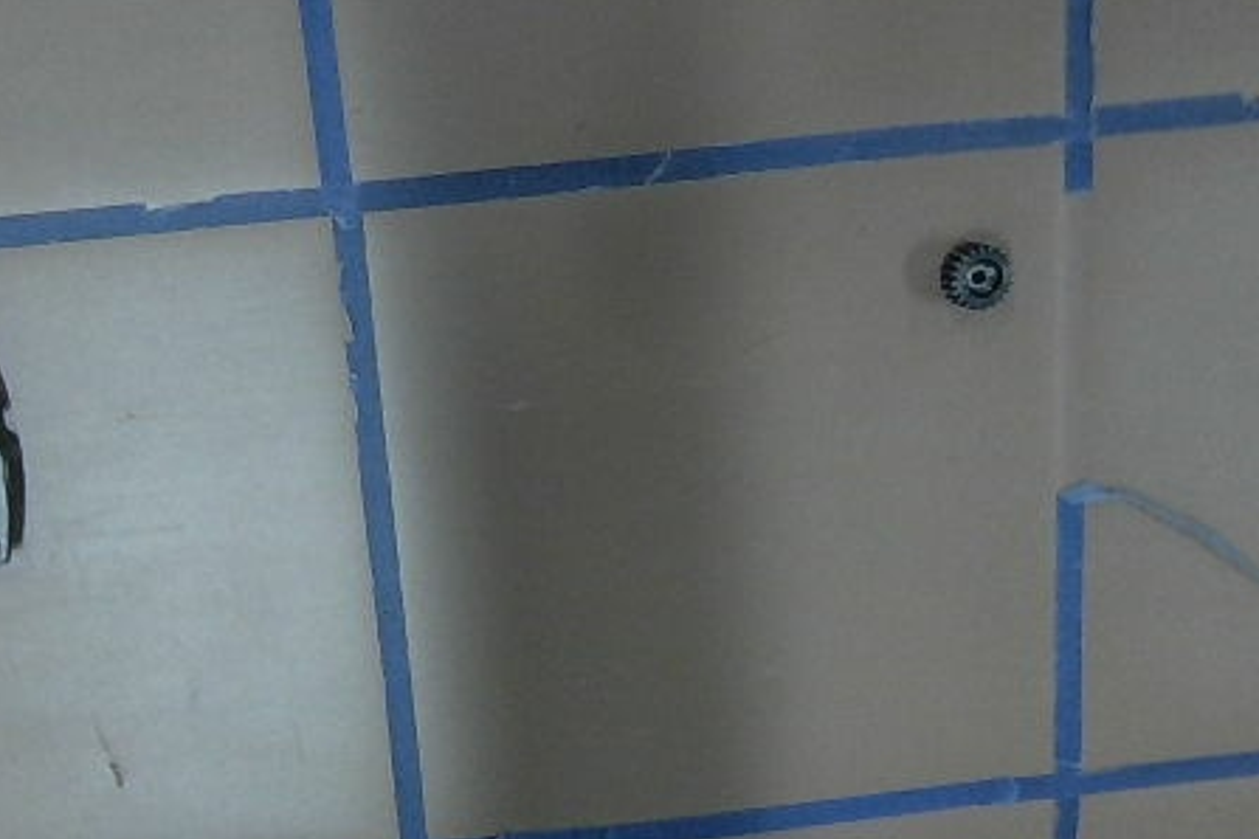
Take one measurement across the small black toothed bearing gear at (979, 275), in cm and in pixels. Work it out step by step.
Actual size ~ 2.3 cm
Edges: (942, 270), (1009, 280)
Apparent size = sqrt((1009 - 942)**2 + (280 - 270)**2) = 68 px
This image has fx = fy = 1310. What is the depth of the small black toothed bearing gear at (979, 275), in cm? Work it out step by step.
Depth = focal length * actual size / apparent size = 1310 * 2.3 / 68 = 44.3 cm
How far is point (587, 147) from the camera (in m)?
0.423
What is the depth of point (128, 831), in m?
0.472
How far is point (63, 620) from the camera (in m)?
0.452
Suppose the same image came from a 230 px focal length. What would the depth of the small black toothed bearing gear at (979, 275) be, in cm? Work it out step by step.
Depth = focal length * actual size / apparent size = 230 * 2.3 / 68 = 7.8 cm
